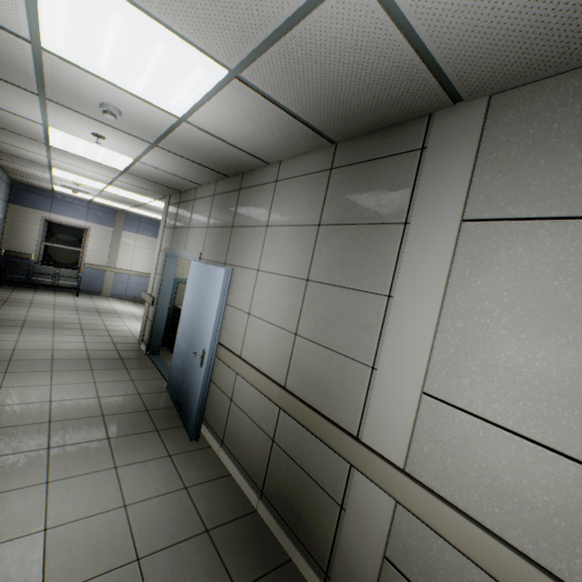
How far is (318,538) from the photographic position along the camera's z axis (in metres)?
2.08

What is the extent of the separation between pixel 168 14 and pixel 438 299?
2.09 m

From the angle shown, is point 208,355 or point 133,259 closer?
point 208,355

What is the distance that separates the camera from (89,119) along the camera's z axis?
306 cm

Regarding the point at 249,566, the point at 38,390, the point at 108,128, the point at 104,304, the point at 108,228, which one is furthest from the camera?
the point at 108,228

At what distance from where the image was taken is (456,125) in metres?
1.70

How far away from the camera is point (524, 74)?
141cm

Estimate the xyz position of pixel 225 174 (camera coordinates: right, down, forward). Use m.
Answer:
(-0.89, -1.58, 3.93)

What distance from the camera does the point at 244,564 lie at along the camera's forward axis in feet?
6.90

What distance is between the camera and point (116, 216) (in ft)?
35.7

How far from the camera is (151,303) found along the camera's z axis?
5.98 m

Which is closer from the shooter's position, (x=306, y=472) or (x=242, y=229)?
(x=306, y=472)

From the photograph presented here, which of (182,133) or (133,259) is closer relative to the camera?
(182,133)

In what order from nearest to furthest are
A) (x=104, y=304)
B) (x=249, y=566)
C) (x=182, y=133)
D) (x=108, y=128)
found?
(x=249, y=566) < (x=182, y=133) < (x=108, y=128) < (x=104, y=304)

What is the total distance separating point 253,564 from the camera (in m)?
2.12

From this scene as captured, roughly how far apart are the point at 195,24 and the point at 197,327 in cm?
298

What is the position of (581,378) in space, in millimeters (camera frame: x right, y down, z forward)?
(1196, 361, 1198)

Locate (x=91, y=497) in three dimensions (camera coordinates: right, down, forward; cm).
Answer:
(-163, 169, 238)

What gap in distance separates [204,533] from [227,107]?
10.9ft

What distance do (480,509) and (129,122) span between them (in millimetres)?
4027

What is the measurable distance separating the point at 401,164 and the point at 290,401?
1991 millimetres

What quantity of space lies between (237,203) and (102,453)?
3117 mm

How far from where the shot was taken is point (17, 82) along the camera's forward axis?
101 inches
